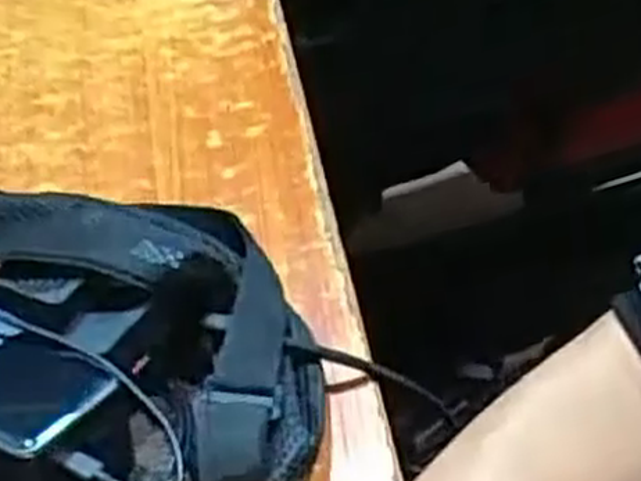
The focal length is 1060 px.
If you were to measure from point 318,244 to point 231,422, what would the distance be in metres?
0.139

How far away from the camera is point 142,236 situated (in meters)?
0.470

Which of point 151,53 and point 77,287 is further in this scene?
point 151,53

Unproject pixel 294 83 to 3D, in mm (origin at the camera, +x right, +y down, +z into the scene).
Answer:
(-15, -93, 629)

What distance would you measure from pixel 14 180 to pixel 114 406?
0.756ft

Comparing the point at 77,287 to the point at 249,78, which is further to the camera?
the point at 249,78

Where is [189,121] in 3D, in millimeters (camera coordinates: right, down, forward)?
(-76, -69, 617)

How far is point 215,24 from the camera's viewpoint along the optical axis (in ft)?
2.268

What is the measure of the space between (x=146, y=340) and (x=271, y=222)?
0.118 metres

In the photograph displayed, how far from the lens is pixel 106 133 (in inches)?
24.27

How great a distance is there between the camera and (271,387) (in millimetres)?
427

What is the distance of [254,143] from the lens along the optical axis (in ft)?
1.930

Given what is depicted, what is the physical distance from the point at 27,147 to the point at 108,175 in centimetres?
6.6

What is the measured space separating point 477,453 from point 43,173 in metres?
0.326

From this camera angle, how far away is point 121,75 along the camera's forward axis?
25.76 inches

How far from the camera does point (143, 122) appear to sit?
623mm

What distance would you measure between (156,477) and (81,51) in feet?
1.138

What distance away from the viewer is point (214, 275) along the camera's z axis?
1.499ft

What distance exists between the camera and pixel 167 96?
0.632m

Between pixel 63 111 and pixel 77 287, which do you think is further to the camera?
pixel 63 111

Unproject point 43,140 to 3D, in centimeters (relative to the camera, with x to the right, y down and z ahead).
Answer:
(-16.1, -5.8, 61.9)
